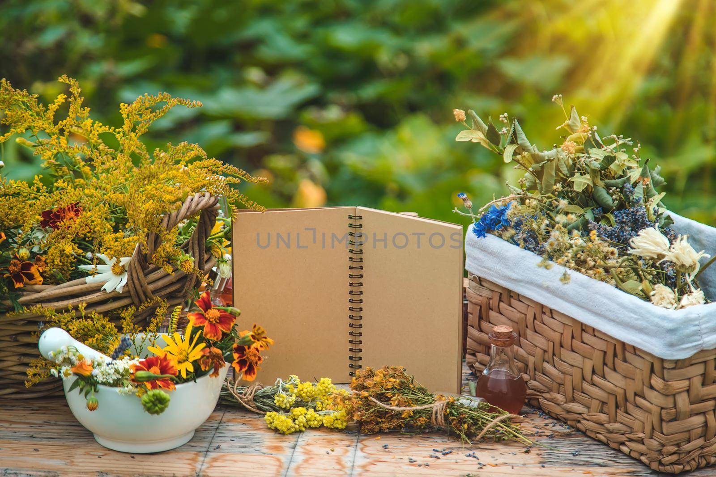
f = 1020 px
> Check the length of the small glass vial at 503,374. [centimetres] Just the number.
9.6
> Nearer to camera: the white pestle, or the open notebook?
white pestle
> How wide must the gripper open to fit around the small glass vial at 503,374 in centimetres? Just the number.
4.5
